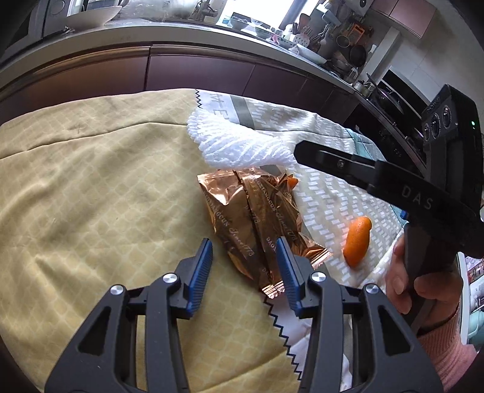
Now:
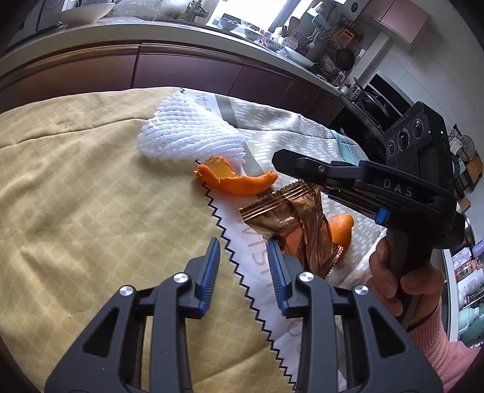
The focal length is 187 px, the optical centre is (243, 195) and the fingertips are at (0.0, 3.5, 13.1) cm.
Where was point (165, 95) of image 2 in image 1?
[179, 97]
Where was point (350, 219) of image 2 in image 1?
[367, 221]
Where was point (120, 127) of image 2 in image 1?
[135, 131]
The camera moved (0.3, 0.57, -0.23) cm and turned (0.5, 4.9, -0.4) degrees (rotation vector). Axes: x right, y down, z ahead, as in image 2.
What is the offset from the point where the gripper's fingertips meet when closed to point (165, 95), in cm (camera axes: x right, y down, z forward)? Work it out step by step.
In image 1: (179, 97)
Lens distortion: too large to triangulate
Estimated depth ≈ 20.0 cm
Right of the camera ≈ -10.1 cm
Down from the camera ≈ -12.8 cm
Offset = (right, down, depth) - fingertips = (-10.1, -12.8, 20.0) - (0.0, 3.5, 13.1) = (-10.1, -16.3, 6.9) cm
Would the fingertips close on that exact spot? no
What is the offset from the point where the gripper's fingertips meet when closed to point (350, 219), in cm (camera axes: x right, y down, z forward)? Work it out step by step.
In image 1: (367, 221)
Lens distortion: too large to triangulate
Estimated depth ≈ 19.2 cm
Right of the camera ≈ 12.5 cm
Down from the camera ≈ 2.8 cm
Offset = (right, down, depth) - fingertips = (12.5, 2.8, 19.2) - (0.0, 3.5, 13.1) = (12.5, -0.7, 6.1) cm
Would the fingertips close on that exact spot? no
